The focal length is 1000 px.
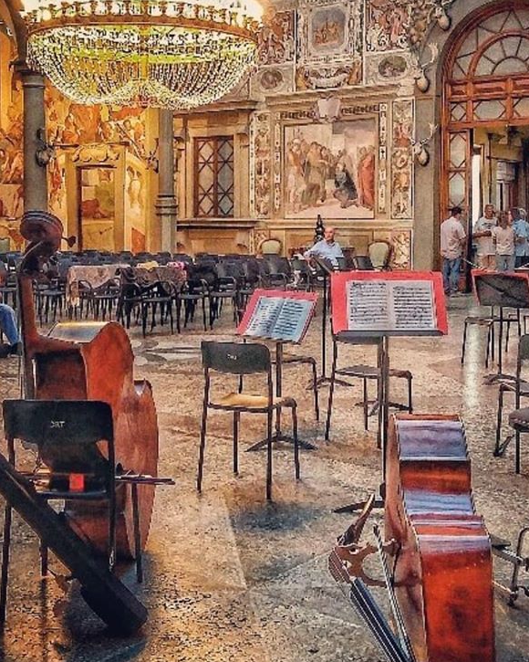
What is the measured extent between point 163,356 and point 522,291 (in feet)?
11.3

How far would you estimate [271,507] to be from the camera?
187 inches

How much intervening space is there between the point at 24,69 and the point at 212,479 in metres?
13.0

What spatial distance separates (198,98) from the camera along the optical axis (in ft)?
41.4

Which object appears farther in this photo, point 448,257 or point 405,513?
point 448,257

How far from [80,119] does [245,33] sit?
33.1ft

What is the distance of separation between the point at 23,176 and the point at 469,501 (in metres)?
16.8

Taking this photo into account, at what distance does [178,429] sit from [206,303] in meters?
9.29

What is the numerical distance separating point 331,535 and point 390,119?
14097mm

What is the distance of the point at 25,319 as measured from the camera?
3490 mm

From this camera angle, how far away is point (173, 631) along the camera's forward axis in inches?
131

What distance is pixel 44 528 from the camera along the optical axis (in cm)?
314

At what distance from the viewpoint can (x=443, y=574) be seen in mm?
2553

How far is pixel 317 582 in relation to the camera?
3.77 m

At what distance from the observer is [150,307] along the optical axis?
48.8ft

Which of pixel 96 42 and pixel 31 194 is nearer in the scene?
pixel 96 42

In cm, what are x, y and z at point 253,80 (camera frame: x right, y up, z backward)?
(-22, 479, -1915)

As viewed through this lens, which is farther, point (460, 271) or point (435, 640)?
point (460, 271)

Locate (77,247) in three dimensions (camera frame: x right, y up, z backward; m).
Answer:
(-3.95, 1.75, -21.10)

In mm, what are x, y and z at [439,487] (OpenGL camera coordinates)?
(491, -438, -2823)

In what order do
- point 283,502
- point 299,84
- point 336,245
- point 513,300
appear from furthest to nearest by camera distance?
point 299,84
point 336,245
point 513,300
point 283,502

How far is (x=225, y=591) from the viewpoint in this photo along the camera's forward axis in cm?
369

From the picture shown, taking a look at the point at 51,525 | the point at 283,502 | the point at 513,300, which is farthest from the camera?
the point at 513,300
